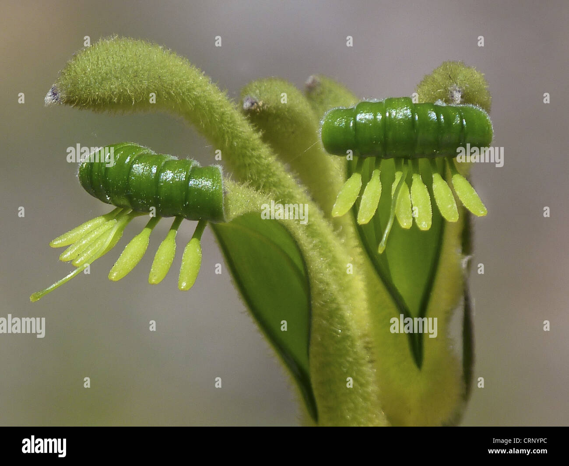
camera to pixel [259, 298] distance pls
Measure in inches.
5.3 in
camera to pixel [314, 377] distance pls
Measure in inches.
5.2 in
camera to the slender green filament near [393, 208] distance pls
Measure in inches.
5.0 in
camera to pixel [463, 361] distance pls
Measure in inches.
5.4 in
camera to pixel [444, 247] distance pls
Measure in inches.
5.4 in
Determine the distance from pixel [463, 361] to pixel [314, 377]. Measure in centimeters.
2.3 cm
